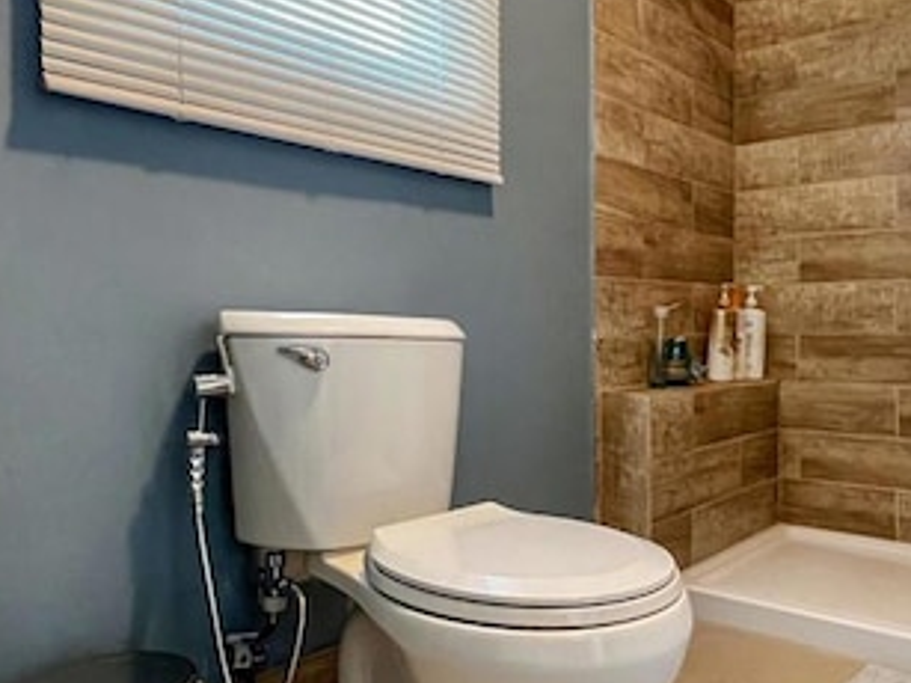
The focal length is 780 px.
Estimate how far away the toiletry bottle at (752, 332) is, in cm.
240.2
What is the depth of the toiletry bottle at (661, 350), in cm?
216.0
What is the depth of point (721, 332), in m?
2.365
